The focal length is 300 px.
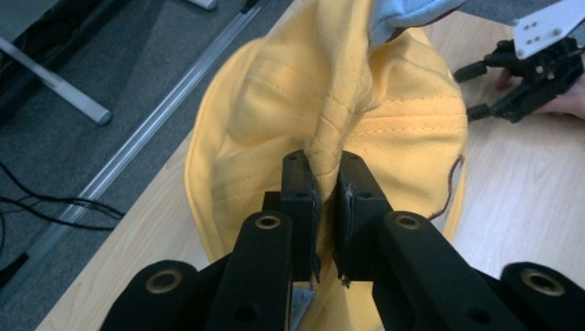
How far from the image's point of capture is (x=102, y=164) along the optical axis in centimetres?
120.6

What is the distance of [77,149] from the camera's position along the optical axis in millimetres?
1251

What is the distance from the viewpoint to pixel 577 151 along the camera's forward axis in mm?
396

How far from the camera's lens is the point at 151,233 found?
435 mm

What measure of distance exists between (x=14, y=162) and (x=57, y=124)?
225 mm

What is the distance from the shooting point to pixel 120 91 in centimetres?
133.7

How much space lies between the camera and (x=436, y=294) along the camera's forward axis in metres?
0.051

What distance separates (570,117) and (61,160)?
1.587m

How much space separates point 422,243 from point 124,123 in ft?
4.688

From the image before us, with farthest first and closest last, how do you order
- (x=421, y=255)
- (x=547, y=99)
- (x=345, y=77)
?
1. (x=547, y=99)
2. (x=345, y=77)
3. (x=421, y=255)

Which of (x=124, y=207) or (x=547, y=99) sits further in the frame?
(x=124, y=207)

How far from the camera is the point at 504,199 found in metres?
0.385

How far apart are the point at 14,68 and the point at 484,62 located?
196.3 cm

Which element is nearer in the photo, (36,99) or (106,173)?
(106,173)

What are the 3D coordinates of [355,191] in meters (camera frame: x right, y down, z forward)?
(0.017, 0.007, 0.083)

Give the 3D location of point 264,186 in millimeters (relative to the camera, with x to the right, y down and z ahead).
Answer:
(-13, 9, 133)

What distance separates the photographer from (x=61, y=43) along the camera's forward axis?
146.7 cm

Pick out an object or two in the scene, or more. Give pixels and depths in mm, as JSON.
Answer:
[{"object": "cap", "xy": [345, 104], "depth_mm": 86}]
